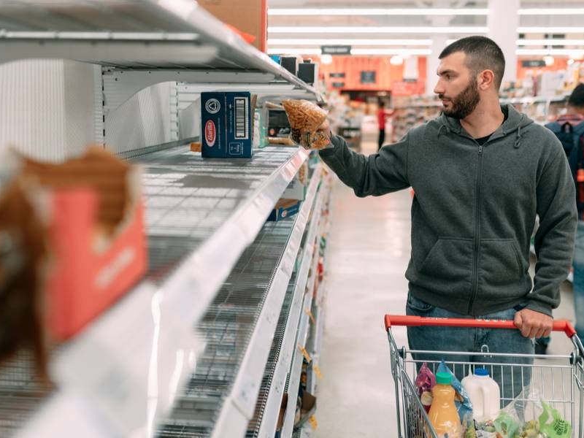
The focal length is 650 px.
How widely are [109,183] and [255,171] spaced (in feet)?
4.78

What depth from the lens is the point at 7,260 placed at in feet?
1.56

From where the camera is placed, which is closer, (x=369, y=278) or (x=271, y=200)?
(x=271, y=200)

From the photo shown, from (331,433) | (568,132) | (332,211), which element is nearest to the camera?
(331,433)

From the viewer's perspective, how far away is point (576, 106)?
15.1 feet

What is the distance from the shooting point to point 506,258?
2475mm

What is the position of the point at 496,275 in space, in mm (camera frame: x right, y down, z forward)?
(764, 211, 2475)

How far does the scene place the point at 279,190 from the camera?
1.82 metres

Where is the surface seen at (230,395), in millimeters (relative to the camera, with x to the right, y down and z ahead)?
(-112, 321, 1187)

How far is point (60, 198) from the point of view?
0.47 meters

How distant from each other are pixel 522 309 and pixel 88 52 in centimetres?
183

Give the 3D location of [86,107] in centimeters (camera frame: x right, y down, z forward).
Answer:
(-62, -34, 196)

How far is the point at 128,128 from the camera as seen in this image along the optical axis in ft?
7.93

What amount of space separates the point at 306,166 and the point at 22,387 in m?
3.20

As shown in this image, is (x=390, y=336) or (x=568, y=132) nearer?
(x=390, y=336)

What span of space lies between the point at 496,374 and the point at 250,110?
1.39 meters

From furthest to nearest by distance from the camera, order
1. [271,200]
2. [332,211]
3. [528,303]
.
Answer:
[332,211] > [528,303] > [271,200]

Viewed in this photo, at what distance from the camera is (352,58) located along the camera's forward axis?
2796cm

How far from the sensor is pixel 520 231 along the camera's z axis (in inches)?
99.1

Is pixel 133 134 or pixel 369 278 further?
pixel 369 278

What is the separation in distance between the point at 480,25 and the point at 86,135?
17.9 meters

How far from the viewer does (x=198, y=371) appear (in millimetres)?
1758

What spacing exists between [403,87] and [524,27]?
27.5ft
